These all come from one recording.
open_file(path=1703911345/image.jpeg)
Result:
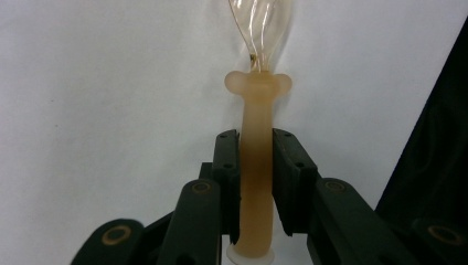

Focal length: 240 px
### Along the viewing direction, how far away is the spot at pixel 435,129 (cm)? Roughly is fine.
11cm

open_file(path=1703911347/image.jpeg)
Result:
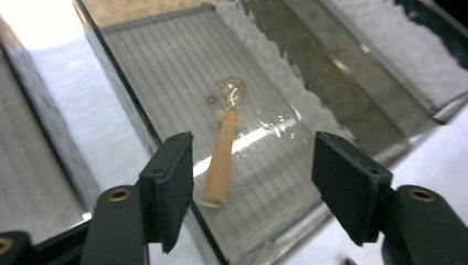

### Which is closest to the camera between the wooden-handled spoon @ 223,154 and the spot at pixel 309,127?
the wooden-handled spoon @ 223,154

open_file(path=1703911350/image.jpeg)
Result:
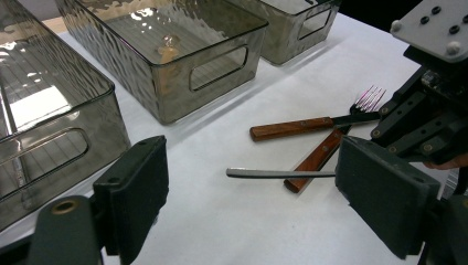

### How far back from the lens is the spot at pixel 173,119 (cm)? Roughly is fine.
26cm

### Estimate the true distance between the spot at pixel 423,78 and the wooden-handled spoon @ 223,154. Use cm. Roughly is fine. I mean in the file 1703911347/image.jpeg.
29cm

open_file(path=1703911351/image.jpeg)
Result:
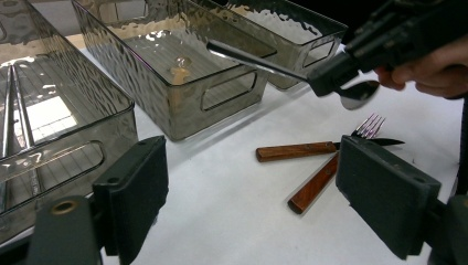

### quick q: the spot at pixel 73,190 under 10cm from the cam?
no

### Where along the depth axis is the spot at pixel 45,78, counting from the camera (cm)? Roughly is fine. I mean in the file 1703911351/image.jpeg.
31cm

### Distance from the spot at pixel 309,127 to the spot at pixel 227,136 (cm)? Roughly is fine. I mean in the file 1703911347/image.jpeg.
9cm

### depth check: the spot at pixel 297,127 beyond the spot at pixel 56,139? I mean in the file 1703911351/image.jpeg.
yes

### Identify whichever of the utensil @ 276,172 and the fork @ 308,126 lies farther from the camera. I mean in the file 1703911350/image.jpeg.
the fork

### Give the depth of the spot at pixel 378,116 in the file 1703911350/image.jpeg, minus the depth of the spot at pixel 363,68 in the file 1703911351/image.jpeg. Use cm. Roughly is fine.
9cm

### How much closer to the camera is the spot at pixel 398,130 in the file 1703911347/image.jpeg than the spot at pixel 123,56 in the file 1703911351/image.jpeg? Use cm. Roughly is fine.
10cm

